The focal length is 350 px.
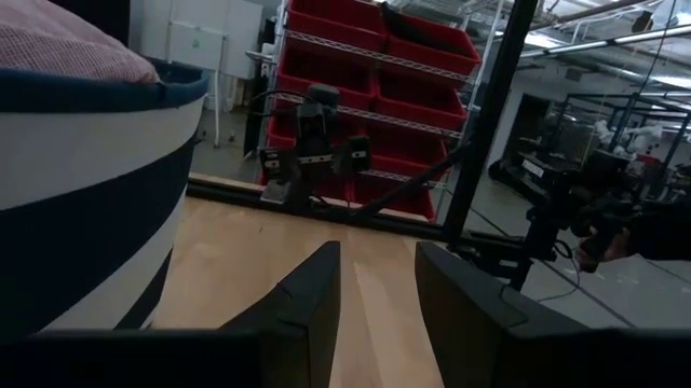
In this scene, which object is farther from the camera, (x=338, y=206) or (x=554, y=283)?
(x=554, y=283)

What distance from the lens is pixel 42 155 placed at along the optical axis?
102 millimetres

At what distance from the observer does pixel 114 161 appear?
138 mm

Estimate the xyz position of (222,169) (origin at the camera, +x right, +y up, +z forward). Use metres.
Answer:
(-1.261, 0.278, 3.521)

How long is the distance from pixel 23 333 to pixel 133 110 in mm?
95

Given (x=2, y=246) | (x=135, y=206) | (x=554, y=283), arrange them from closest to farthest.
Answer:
(x=2, y=246)
(x=135, y=206)
(x=554, y=283)

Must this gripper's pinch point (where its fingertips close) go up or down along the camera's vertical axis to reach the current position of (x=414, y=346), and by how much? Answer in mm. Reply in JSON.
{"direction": "down", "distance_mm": 162}

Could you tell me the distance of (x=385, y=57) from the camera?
202.0 centimetres

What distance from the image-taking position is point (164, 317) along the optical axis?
0.373m

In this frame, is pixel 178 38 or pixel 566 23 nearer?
pixel 178 38

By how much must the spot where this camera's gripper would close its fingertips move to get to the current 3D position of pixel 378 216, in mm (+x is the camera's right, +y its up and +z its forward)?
(61, -25, 705)

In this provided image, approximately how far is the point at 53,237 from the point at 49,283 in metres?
0.024

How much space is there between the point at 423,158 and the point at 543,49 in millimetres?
4497

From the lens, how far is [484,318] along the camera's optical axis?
64 millimetres

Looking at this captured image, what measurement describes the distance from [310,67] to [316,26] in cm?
24.0

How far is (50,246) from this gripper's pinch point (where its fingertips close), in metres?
0.117

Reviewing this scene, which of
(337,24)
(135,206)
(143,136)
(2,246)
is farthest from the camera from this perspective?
(337,24)

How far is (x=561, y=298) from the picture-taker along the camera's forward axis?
247.8cm

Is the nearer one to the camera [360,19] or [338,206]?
[338,206]

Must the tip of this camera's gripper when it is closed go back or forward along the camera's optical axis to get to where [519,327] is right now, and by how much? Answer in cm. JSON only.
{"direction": "back", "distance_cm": 5.2}

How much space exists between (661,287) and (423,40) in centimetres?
323.7

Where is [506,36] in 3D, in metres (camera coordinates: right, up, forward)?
(0.318, 0.323, 0.693)

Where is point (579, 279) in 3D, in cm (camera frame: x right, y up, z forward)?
(195.3, -69.7, 291.9)

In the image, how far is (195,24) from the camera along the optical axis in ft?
14.074

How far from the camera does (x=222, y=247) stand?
1.808 ft

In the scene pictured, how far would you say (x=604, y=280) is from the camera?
9.940ft

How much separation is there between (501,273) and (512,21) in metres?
0.557
